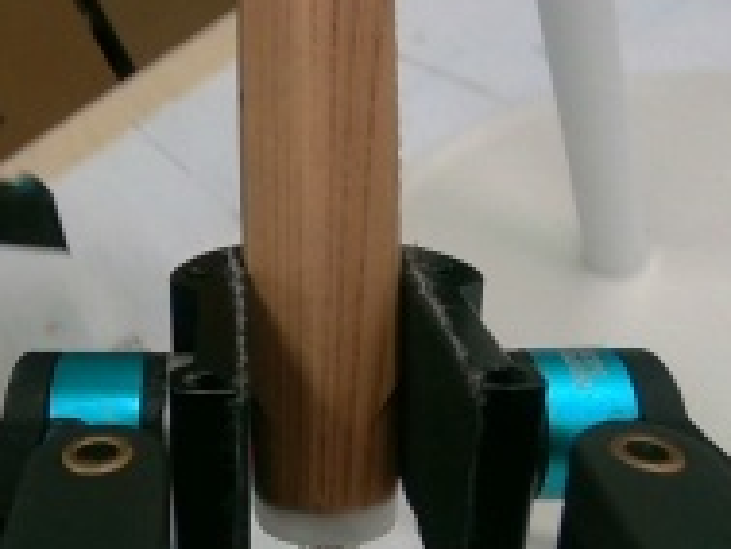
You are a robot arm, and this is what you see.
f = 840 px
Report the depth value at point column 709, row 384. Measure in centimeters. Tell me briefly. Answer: Looking through the camera, point column 709, row 384 is about 25.4 centimetres away.
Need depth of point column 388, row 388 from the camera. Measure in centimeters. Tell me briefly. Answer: Along the camera's viewing axis, point column 388, row 388 is 9.3 centimetres out.
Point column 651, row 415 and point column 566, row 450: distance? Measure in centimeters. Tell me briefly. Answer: The 3D distance between point column 651, row 415 and point column 566, row 450 comes to 0.9 centimetres.
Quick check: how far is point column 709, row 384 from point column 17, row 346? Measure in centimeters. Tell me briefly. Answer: The straight-line distance between point column 709, row 384 and point column 17, row 346 is 29.0 centimetres.
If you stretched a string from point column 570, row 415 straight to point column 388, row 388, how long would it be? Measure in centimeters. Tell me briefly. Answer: The real-world distance between point column 570, row 415 and point column 388, row 388 is approximately 2.1 centimetres.
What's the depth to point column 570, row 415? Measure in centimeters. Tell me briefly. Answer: Point column 570, row 415 lies at roughly 7.9 centimetres from the camera.
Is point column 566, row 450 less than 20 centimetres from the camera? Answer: yes
